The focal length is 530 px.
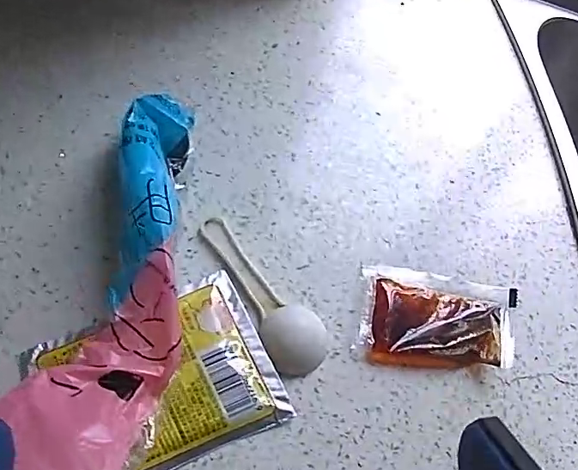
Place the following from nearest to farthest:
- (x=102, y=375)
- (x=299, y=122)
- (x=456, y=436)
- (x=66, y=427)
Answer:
(x=66, y=427) < (x=102, y=375) < (x=456, y=436) < (x=299, y=122)

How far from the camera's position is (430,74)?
317mm

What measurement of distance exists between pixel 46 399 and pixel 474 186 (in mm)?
240

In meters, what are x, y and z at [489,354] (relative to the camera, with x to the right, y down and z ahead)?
(0.097, 0.055, 0.232)

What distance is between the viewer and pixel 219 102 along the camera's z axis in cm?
27.6

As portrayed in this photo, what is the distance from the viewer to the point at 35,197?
0.232 meters

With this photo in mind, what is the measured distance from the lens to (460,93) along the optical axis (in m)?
0.315

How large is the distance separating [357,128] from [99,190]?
0.142 m

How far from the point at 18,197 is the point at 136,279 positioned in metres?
0.097

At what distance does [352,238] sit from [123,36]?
0.181 meters

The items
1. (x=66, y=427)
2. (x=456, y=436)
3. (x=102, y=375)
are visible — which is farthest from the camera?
(x=456, y=436)

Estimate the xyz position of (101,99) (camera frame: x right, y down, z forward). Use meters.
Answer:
(-0.100, -0.075, 0.264)

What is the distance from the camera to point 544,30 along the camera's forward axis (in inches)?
15.89

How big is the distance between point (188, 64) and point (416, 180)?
14.3cm

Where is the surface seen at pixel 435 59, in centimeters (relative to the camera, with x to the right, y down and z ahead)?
(9.9, -11.6, 32.5)

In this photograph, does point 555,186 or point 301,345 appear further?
point 555,186

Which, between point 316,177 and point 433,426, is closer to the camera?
point 433,426

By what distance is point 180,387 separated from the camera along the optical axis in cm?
20.1

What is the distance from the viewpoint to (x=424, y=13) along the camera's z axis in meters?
0.348

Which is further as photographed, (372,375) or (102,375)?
(372,375)

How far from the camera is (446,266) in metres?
0.255

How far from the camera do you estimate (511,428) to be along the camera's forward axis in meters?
0.223

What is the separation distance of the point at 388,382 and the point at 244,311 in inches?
2.83
